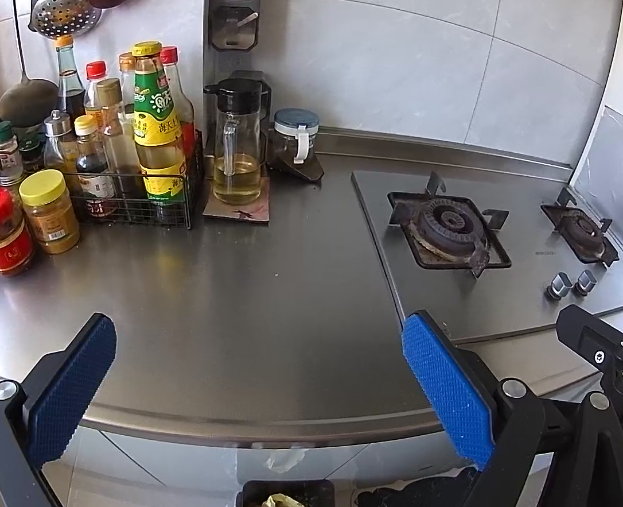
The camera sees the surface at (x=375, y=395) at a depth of 0.36 meters.
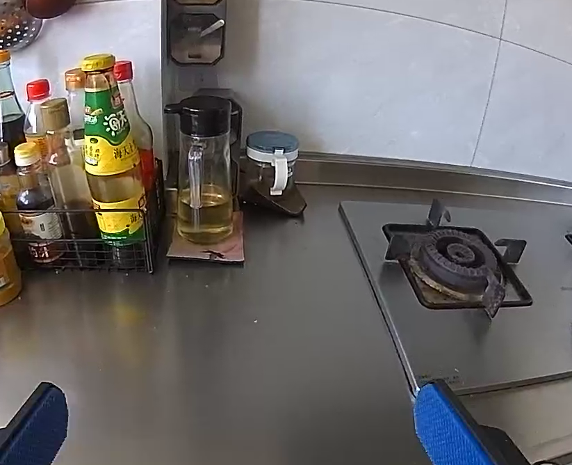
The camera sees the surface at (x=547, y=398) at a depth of 0.41 meters.
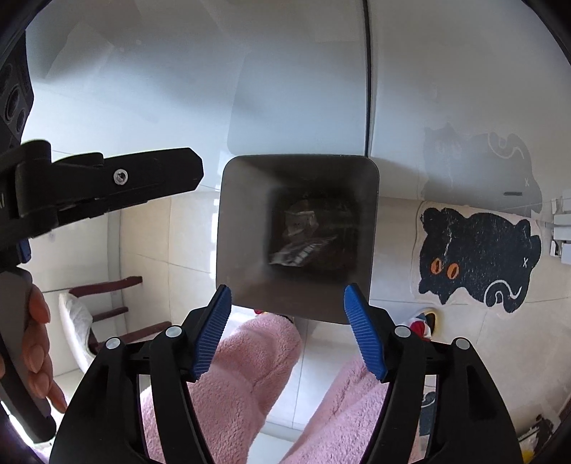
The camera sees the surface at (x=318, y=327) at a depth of 0.62 meters.
